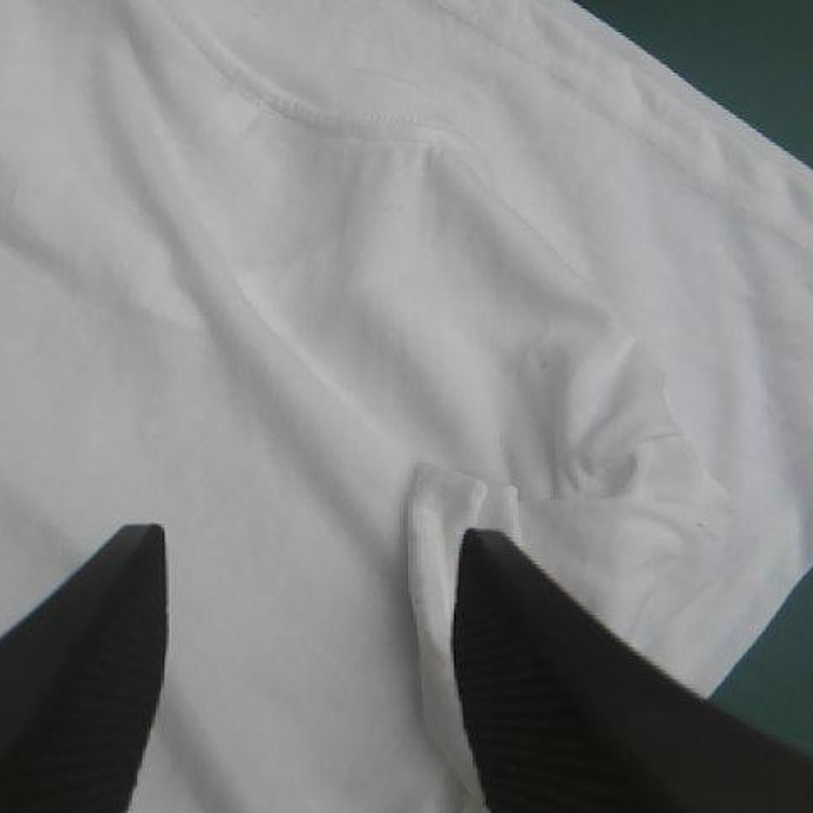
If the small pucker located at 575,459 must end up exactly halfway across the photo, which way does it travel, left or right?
Left
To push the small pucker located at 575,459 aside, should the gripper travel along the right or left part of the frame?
Right
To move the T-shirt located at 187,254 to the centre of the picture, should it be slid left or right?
Right
